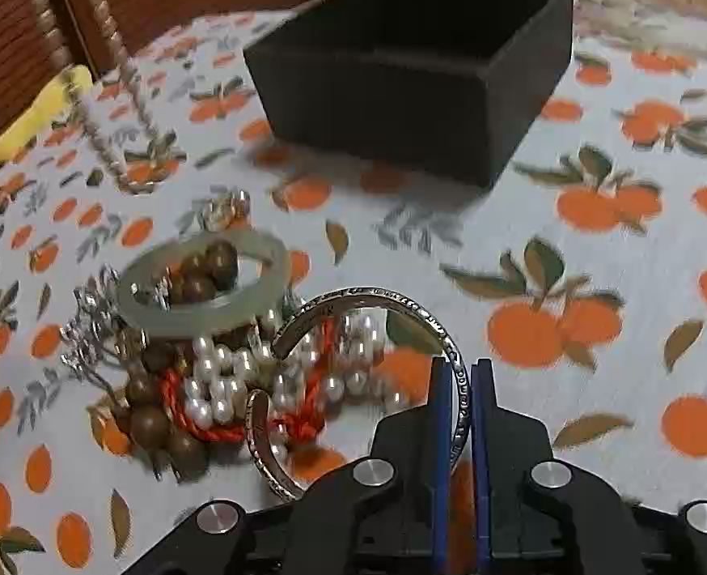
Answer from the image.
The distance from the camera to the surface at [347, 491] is 8.1 cm.
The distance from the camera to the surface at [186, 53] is 40.3 cm.
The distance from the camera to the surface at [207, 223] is 23.4 cm.
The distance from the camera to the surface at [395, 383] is 15.9 cm.
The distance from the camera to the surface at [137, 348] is 19.4 cm.
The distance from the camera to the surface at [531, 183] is 20.0 cm.
